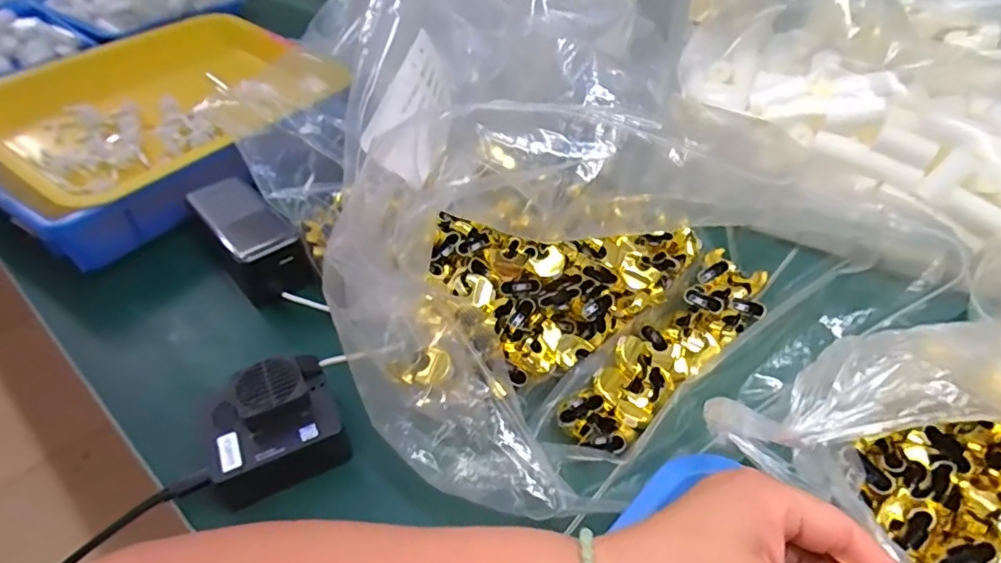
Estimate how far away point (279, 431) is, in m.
0.332
